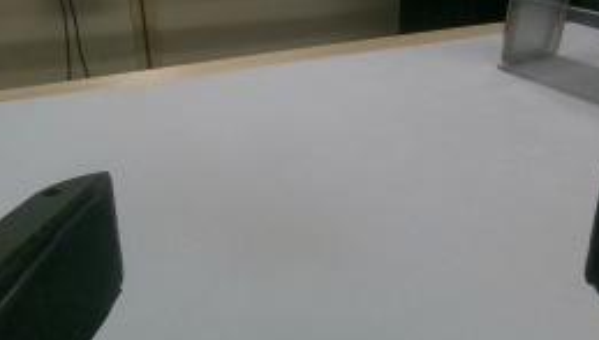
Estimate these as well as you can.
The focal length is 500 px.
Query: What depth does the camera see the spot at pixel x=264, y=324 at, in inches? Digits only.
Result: 8.2
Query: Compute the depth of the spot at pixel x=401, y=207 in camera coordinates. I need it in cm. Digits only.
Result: 28.2
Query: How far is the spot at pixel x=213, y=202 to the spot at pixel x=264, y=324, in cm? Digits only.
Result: 9.5
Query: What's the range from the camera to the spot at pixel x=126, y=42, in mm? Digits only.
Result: 1466
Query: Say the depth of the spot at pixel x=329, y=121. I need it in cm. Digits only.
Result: 37.7
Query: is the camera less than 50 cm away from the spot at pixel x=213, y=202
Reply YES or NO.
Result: YES
